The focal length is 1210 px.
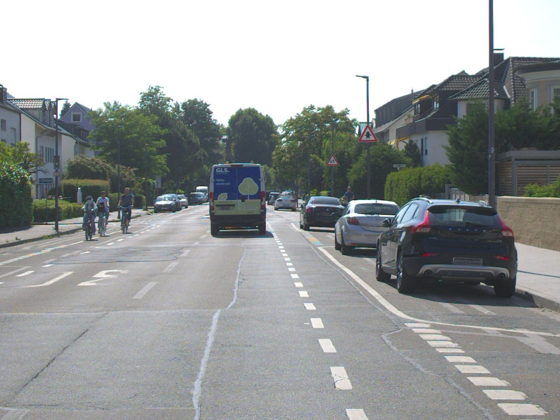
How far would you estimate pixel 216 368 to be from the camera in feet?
34.9

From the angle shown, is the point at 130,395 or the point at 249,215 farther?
the point at 249,215

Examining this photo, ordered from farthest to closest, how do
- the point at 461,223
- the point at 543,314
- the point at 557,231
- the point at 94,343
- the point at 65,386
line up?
1. the point at 557,231
2. the point at 461,223
3. the point at 543,314
4. the point at 94,343
5. the point at 65,386

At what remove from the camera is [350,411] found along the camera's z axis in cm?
855

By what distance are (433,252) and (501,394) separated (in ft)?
28.2

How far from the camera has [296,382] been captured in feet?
32.1

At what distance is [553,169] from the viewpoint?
37.2 metres

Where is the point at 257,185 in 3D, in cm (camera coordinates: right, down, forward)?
(-82, -88, 4297)

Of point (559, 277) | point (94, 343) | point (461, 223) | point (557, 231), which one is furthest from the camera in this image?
point (557, 231)

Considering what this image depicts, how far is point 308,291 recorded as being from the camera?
61.2 feet

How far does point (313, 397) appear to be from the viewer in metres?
9.16

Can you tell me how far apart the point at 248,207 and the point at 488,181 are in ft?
28.5

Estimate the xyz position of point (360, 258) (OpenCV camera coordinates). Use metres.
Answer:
(1.90, 1.13, 28.54)

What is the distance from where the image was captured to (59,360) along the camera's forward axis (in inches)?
434

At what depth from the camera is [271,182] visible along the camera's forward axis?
141 feet

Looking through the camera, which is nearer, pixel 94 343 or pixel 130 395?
pixel 130 395

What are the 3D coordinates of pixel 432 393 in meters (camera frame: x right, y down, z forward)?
(1.18, 1.41, 9.40)

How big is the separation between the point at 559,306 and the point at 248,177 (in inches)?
1049

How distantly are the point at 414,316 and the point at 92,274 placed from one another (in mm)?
9481

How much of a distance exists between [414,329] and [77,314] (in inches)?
172

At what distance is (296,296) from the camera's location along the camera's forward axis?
17.6m

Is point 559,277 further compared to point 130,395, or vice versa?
point 559,277

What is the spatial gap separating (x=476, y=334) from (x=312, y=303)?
3761 mm
